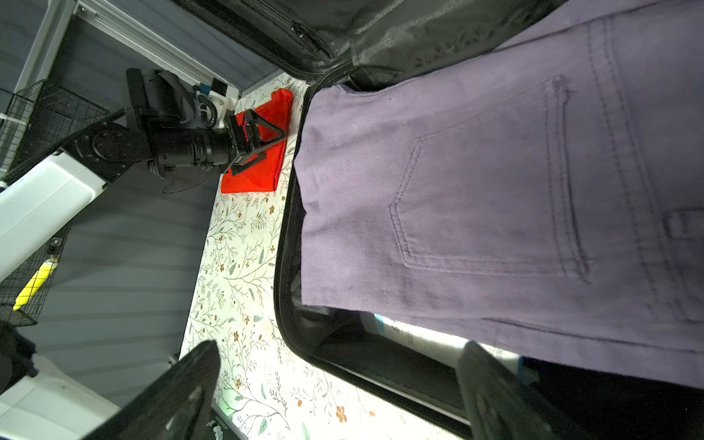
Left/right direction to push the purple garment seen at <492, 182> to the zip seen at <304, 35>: left.
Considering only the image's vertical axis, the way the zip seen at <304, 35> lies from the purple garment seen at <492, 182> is up.
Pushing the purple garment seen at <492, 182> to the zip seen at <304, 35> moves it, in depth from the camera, farther
